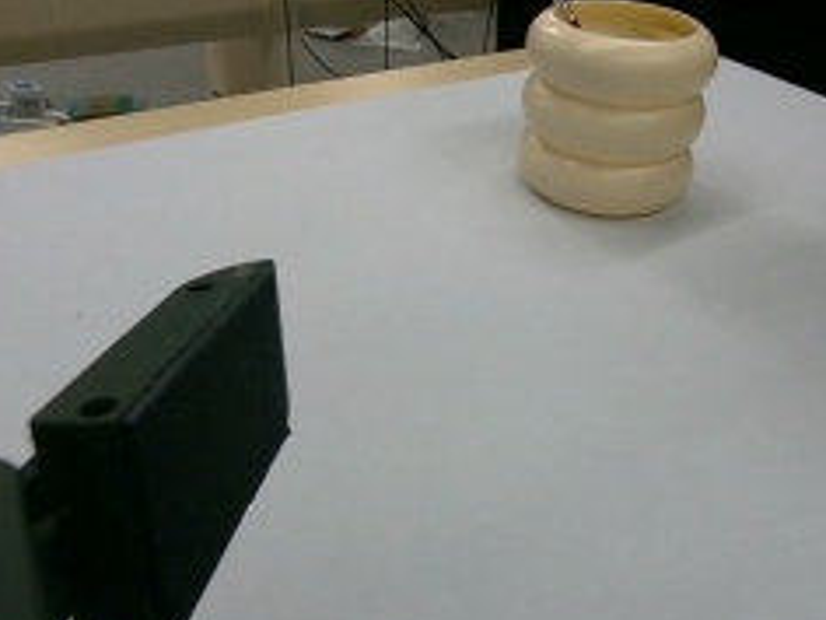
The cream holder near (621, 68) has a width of 9.8 cm.
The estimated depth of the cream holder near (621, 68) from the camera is 37.3 cm.
